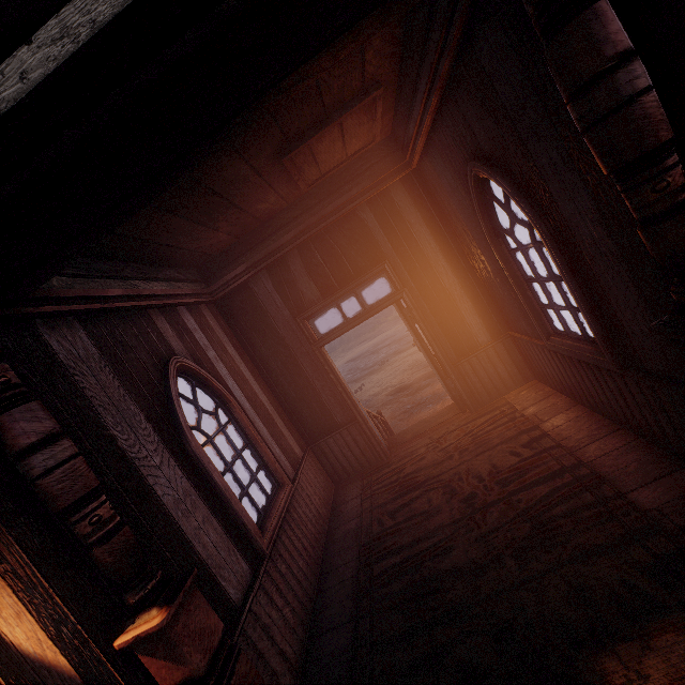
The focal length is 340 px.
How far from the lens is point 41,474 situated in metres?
1.83

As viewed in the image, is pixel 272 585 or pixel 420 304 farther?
pixel 420 304

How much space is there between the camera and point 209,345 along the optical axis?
15.8ft

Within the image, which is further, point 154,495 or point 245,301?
point 245,301

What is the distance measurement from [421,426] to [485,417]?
48.5 inches

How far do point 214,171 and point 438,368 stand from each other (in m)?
4.20

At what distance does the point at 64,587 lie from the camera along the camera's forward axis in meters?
1.94

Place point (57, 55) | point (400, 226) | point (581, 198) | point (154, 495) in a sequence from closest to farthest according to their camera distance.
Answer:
point (57, 55)
point (581, 198)
point (154, 495)
point (400, 226)

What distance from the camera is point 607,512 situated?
2779 millimetres

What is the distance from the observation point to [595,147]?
1490 mm

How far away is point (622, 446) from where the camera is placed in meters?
3.31

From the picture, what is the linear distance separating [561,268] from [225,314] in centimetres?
472

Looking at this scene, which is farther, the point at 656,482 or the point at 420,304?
the point at 420,304

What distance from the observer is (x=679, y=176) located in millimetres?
1394

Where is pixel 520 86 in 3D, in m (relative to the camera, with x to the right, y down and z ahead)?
(1.15, -1.66, 2.22)

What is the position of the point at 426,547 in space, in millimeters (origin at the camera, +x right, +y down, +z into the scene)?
(858, 2092, 3496)

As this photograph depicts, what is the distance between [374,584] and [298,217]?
15.9ft

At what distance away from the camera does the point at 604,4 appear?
51.6 inches

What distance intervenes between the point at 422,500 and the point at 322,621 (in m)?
1.66

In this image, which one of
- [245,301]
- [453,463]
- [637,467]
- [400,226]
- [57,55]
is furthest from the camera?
[245,301]

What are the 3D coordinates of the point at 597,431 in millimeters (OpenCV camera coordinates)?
(2728, 955, 3660)

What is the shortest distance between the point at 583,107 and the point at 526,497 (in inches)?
128

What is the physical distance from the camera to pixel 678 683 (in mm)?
1757
